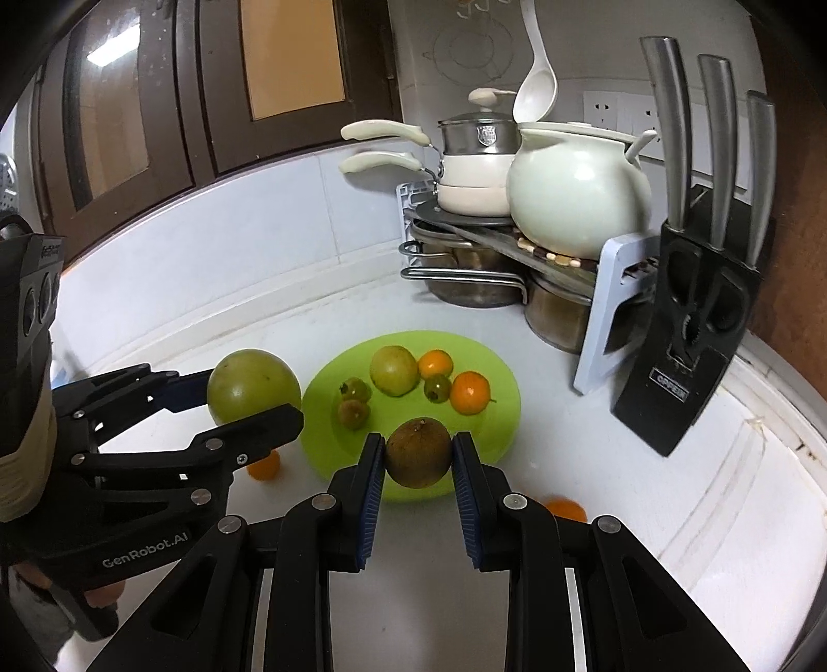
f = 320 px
(1) Where is the green apple located with respect to the camera? Answer as x, y, z in millimeters, with axes x right, y down, z forward.
Solution: -23, 15, 308
